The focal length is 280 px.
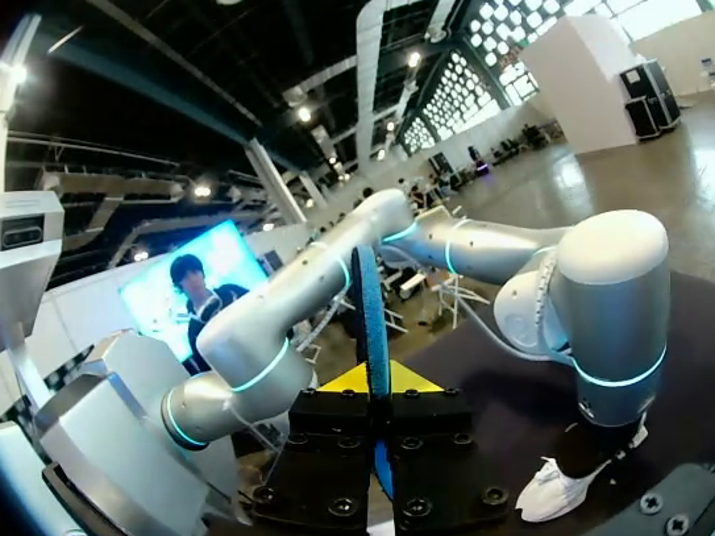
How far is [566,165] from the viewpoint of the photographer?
13.925ft

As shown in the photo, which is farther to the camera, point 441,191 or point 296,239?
point 441,191

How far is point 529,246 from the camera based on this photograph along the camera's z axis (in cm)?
33.2

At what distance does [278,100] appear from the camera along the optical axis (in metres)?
5.427

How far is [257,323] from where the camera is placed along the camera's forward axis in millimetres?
358

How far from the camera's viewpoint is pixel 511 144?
648.7 cm

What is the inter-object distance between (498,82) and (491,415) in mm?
8190

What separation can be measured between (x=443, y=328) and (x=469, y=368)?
1.899 meters

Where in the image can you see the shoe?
[555,491]

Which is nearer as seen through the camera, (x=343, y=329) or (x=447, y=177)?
(x=343, y=329)

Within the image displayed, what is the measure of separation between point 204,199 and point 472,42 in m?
8.385

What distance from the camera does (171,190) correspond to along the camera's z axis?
5.362m

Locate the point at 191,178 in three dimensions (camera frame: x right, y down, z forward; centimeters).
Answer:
(-418.0, -216.5, 575.4)

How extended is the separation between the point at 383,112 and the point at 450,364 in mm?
8335

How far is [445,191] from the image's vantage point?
24.406 feet

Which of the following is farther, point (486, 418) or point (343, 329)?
point (343, 329)

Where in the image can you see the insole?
(370,307)

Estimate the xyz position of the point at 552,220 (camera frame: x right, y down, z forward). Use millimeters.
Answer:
(2524, -611, 2925)

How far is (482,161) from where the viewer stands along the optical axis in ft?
23.376
